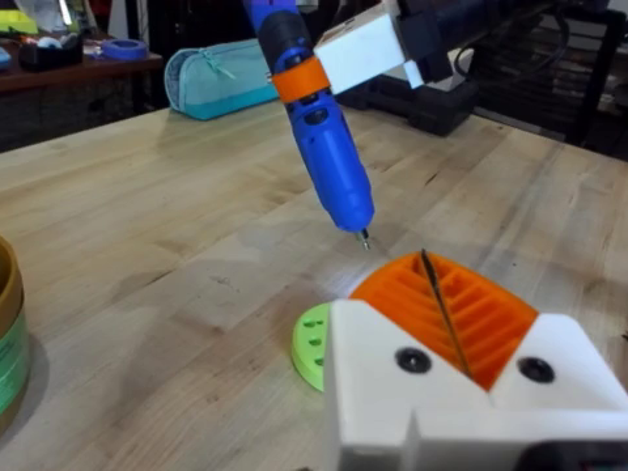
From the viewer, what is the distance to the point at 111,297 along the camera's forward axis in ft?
1.281

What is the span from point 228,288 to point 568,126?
1380mm

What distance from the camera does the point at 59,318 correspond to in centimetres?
36.6

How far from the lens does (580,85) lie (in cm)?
139.6

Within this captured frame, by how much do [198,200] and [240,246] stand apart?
9.7 centimetres

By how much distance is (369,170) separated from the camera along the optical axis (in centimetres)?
64.2

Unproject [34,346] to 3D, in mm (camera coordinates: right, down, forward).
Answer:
(-202, 80, 341)

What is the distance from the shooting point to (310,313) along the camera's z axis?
37.9 centimetres

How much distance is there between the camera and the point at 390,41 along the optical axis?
0.306 meters

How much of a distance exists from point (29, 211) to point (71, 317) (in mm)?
169

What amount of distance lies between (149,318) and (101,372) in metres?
0.058

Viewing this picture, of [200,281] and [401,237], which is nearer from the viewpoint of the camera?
[200,281]

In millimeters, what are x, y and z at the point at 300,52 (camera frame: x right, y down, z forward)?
(-9, -123, 322)

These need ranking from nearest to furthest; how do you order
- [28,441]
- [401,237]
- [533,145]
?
[28,441], [401,237], [533,145]

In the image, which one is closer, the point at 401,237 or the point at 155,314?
the point at 155,314

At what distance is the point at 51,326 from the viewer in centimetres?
35.8

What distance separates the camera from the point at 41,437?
288mm

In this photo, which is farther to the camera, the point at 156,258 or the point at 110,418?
the point at 156,258

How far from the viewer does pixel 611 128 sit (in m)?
1.492

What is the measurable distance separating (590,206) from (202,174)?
1.656 ft

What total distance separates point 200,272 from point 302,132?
0.169 metres

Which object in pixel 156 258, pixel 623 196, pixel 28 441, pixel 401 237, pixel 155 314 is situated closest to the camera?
pixel 28 441

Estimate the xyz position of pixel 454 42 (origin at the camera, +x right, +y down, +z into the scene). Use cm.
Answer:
(9.1, -12.5, 31.0)
